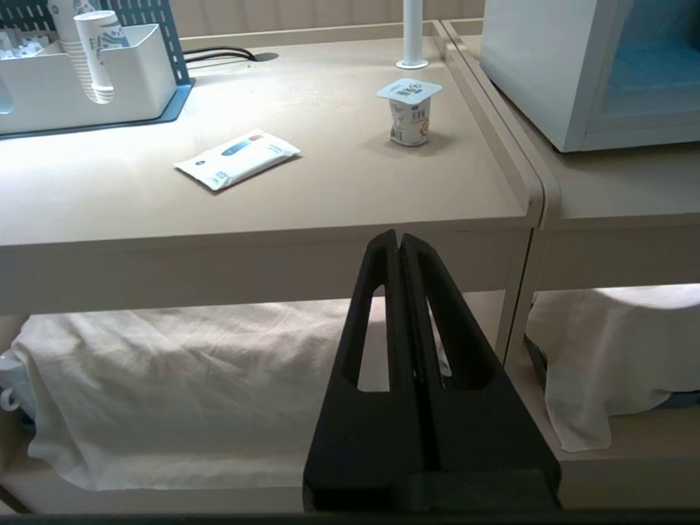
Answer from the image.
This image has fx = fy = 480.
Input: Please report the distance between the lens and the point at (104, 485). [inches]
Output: 31.5 in
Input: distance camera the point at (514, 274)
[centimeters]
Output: 50.9 cm
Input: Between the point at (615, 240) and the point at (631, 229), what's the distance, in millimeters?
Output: 18 mm
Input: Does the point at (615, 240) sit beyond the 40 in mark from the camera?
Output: no
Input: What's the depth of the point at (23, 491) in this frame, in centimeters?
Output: 83.0 cm
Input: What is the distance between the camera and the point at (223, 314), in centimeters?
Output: 80.5 cm
